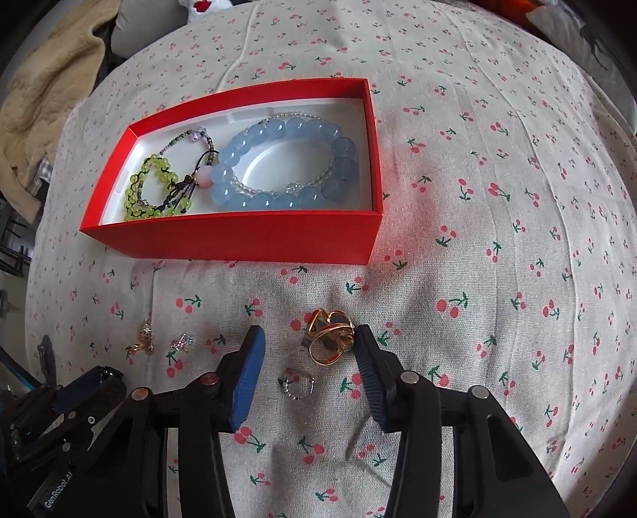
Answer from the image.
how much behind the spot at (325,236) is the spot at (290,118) Around 2.2 centimeters, I think.
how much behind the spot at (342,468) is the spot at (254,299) Around 4.2 centimeters, I think.
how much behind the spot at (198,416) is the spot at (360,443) Around 4.0 centimeters, I think.
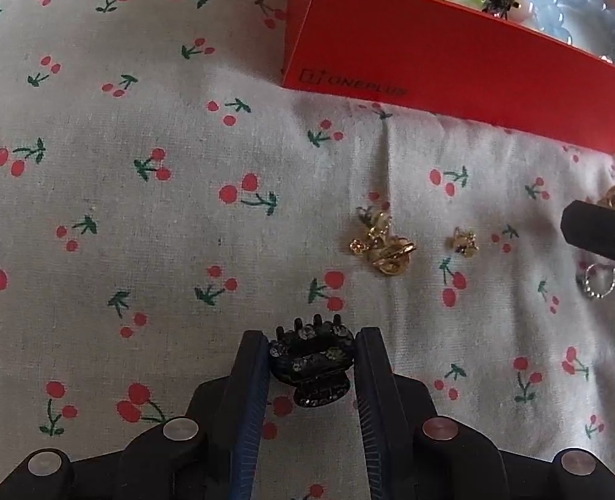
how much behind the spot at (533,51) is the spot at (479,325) Around 2.3 centimeters, I think.
